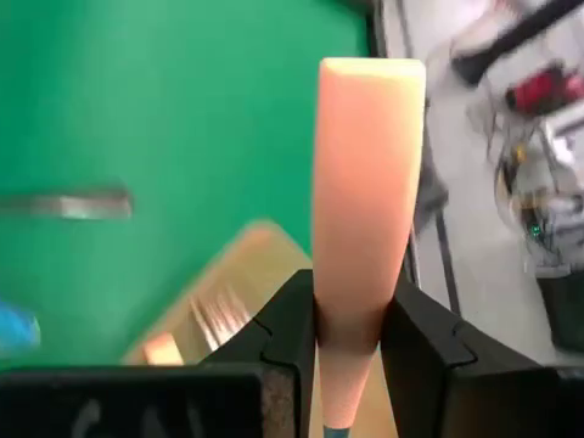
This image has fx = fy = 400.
1. Estimate the real-world distance between the surface at (23, 113) and the surface at (213, 230). Answer in a sentence.
The distance from the surface at (23, 113) to the surface at (213, 230) is 14.8cm.
2. How much extra depth does the surface at (274, 314) have over the surface at (486, 392)? Answer in a sentence.
The distance from the camera to the surface at (274, 314) exceeds that to the surface at (486, 392) by 2.6cm.
3. Is the surface at (223, 281) out past 40cm from the camera?
No
4. Quick check: how far is the surface at (486, 392) from the surface at (577, 239)? Answer in a sentence.
From the surface at (486, 392) to the surface at (577, 239) it is 252.5cm.
5. Work out how far the surface at (577, 239) is from the camera's viewpoint. Answer in a sentence.
In camera coordinates, the surface at (577, 239) has a depth of 206.4cm.
6. camera to the surface at (55, 162) distance pls
Use a full sentence.
The distance from the camera to the surface at (55, 162) comes out to 26.7cm.
7. what depth is the surface at (23, 113) at
Answer in a sentence.
The camera sees the surface at (23, 113) at a depth of 26.5cm.
